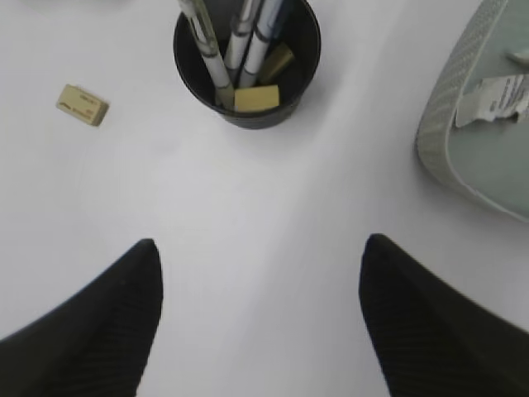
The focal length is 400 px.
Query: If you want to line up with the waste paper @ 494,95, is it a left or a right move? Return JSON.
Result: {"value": "right"}
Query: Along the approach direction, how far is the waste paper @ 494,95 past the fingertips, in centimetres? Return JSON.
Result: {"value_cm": 18.4}
